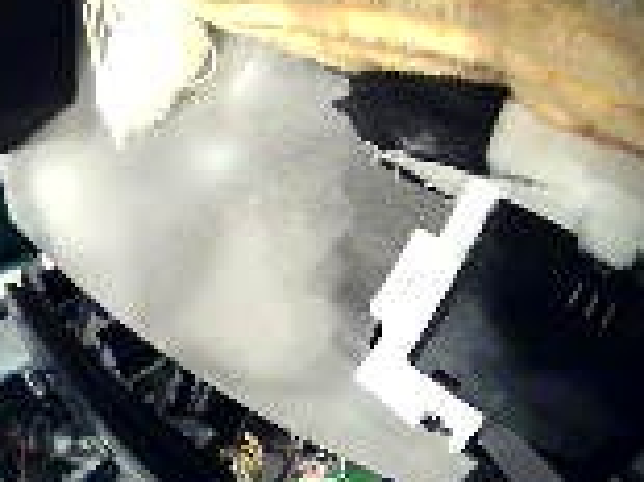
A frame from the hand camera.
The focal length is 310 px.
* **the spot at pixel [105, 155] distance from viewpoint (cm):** 16.8
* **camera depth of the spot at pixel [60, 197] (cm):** 24.3
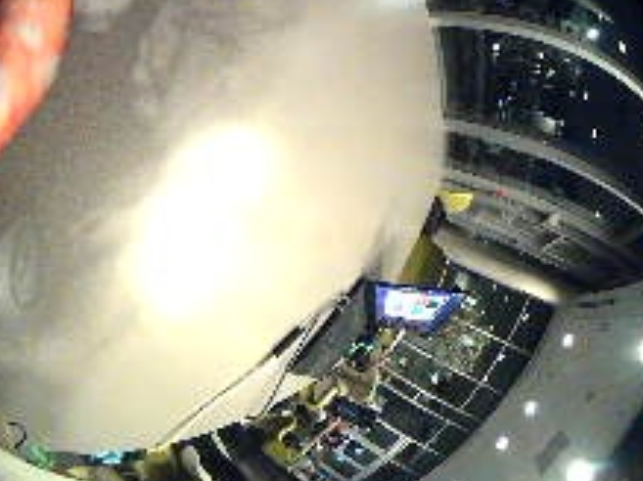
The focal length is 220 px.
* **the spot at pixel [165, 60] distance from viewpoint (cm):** 7.6
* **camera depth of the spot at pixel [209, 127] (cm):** 11.9
